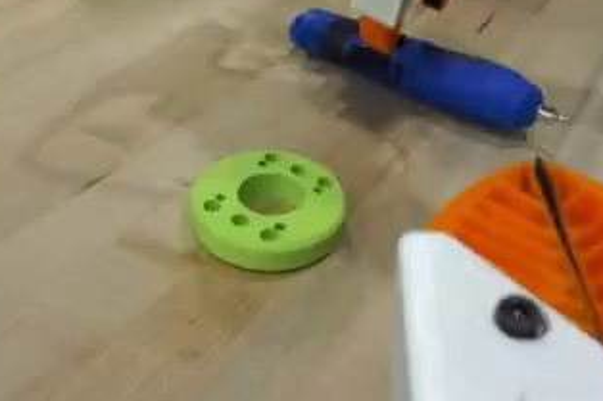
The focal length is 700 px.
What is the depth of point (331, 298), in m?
0.376
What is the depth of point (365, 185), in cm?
45.8
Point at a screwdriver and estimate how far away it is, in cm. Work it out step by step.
Position in the image: (446, 79)
Endpoints: (291, 28), (562, 118)
Size in pixels = sqrt((562 - 291)^2 + (118 - 28)^2) = 286 px
Real size: about 23.3 cm
Distance = focal length * real size / size in pixels = 700 * 23.3 / 286 = 57.0 cm
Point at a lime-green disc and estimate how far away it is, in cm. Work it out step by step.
Position in the image: (267, 202)
Endpoints: (191, 212), (344, 212)
Size in pixels = 344 - 191 = 153 px
Real size: about 8.6 cm
Distance = focal length * real size / size in pixels = 700 * 8.6 / 153 = 39.3 cm
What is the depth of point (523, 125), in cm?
51.8
